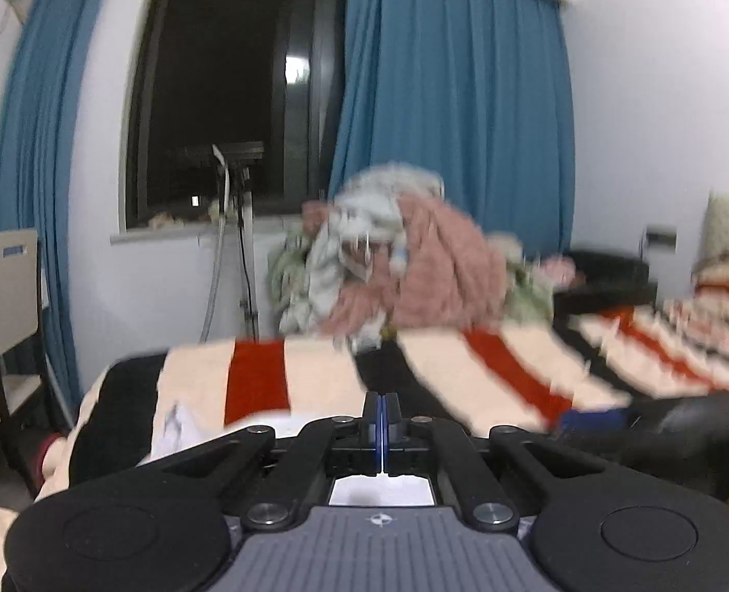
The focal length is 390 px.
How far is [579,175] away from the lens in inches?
79.01

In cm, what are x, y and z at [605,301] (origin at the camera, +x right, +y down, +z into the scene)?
(98.3, 1.6, 135.6)

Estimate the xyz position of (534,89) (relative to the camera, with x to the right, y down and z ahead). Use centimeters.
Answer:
(98.2, -122.6, 187.7)

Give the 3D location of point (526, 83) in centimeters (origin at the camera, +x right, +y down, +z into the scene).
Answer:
(92.1, -124.5, 185.4)

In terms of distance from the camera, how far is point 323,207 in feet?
4.636

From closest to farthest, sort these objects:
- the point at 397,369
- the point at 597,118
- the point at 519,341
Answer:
the point at 397,369 < the point at 519,341 < the point at 597,118

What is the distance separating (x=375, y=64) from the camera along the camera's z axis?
158.6 centimetres

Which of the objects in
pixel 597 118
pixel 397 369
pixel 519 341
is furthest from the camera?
pixel 597 118

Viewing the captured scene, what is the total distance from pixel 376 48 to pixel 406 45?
0.166 metres

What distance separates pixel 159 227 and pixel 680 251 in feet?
8.061

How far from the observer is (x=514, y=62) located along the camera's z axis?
5.913 ft

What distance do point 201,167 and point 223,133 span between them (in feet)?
0.643

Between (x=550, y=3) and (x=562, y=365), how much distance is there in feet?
8.197

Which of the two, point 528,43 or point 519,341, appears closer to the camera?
point 519,341

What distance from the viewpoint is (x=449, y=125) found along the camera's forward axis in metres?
1.774

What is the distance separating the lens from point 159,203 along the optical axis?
161.3 centimetres

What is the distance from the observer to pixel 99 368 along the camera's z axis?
152.2cm

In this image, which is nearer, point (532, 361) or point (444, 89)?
point (532, 361)

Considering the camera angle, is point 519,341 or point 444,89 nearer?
point 519,341

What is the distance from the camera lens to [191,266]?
1.596 meters

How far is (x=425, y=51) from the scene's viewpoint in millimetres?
1645

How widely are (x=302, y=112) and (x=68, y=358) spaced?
5.395ft

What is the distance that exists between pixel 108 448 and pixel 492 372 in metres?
0.580
